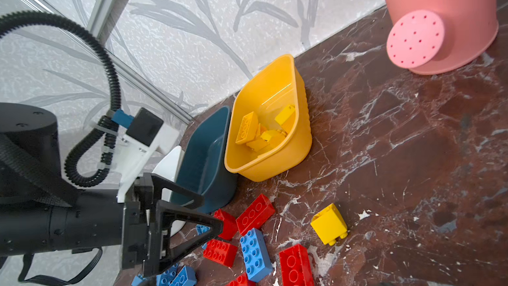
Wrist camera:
Input: I'm trying to figure out if the yellow tub or the yellow brick near column 328, row 223 is closer to the camera. Which?
Output: the yellow brick
Input: Estimate the yellow brick near column 328, row 223's real width, not how big it looks in the image. (Unit: cm)
Output: about 3.4 centimetres
Input: need distance the pink watering can near column 441, row 1 to the yellow tub near column 275, row 90
(Unit: cm)
Output: about 33.2 centimetres
